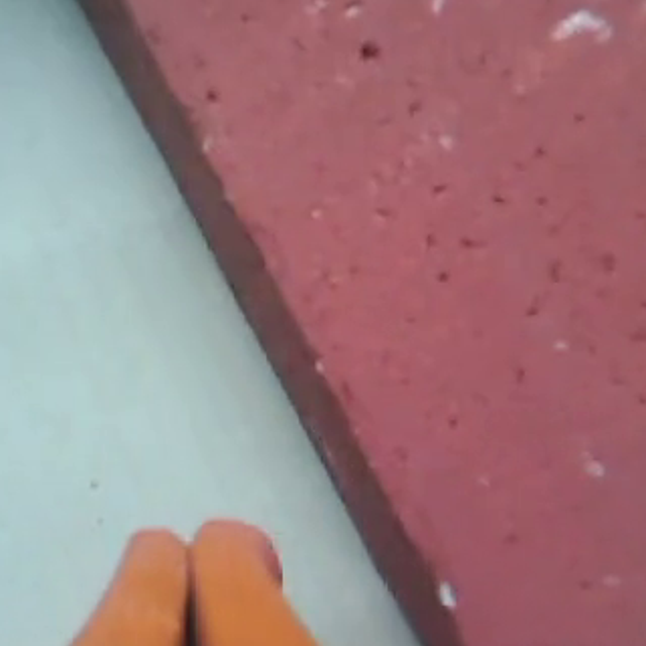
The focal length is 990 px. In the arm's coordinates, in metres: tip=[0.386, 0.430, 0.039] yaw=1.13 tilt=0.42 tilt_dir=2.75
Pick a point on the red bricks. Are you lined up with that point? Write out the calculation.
Red bricks: at (564, 239)
Where the gripper would land: (196, 538)
Gap right in the image ≈ 0.048 m
Gap up in the image ≈ 0.047 m
Image right, in the arm's axes = (cos(yaw), sin(yaw)) = (cos(1.13), sin(1.13)) = (0.427, 0.904)
Image up, in the arm's axes = (-sin(yaw), cos(yaw)) = (-0.904, 0.427)
Move = gap right × image right + gap up × image up = 0.048 × (0.427, 0.904) + 0.047 × (-0.904, 0.427) = (-0.022, 0.063) m
New position = tip + move = (0.386, 0.430) + (-0.022, 0.063) = (0.364, 0.493) m
Distance to move = √((-0.022)² + 0.063²) = 0.067 m
Lined up (within 0.02 m)? 0.067 ≥ 0.02, so no
